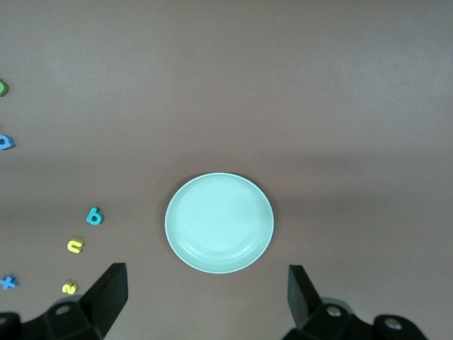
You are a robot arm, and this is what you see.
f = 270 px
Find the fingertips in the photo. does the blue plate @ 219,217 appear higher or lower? Higher
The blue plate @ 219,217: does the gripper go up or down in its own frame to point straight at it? Down
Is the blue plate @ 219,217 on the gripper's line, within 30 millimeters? No
